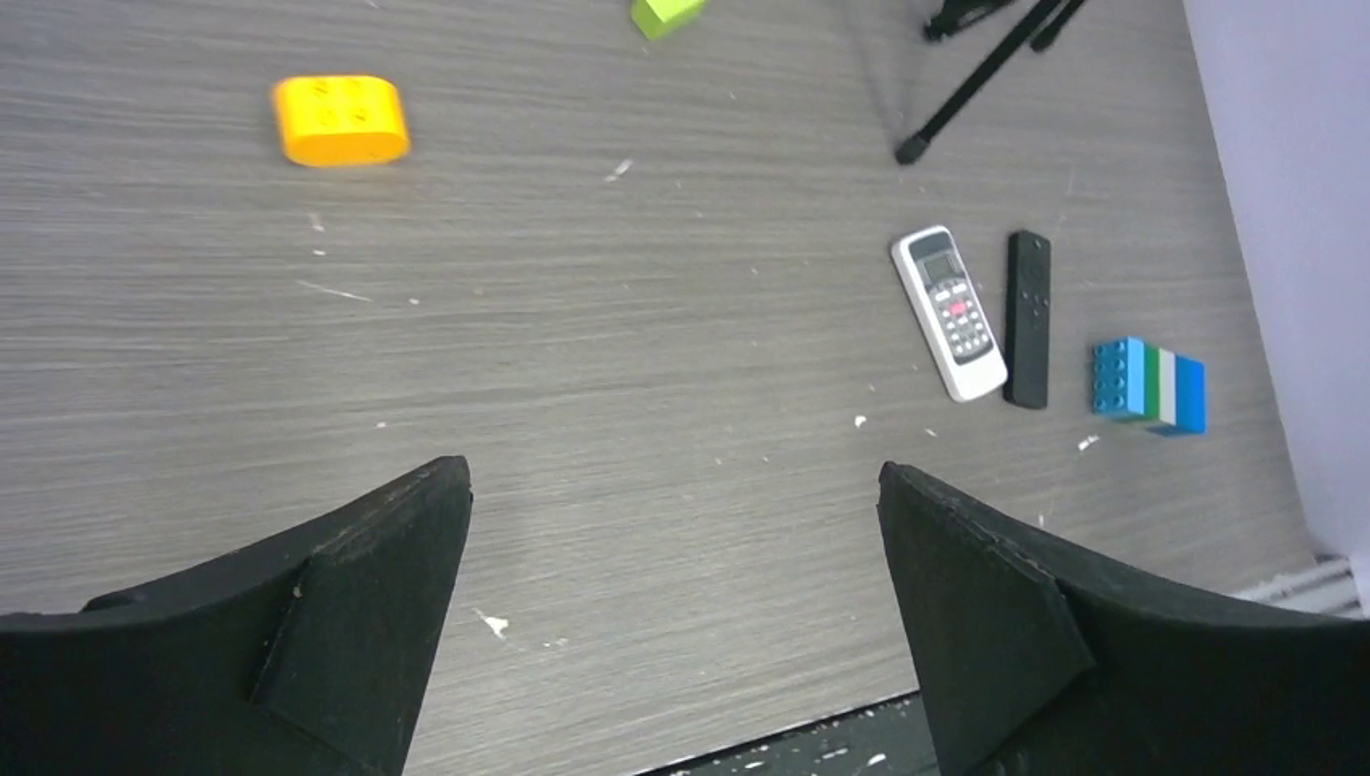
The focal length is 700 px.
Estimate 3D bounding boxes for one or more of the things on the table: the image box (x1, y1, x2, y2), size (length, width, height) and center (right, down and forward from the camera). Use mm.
yellow block: [273, 74, 410, 167]; [62, 38, 39]; [-189, -143, 383] mm
white remote control: [892, 226, 1006, 403]; [134, 54, 17]; [202, -55, 540] mm

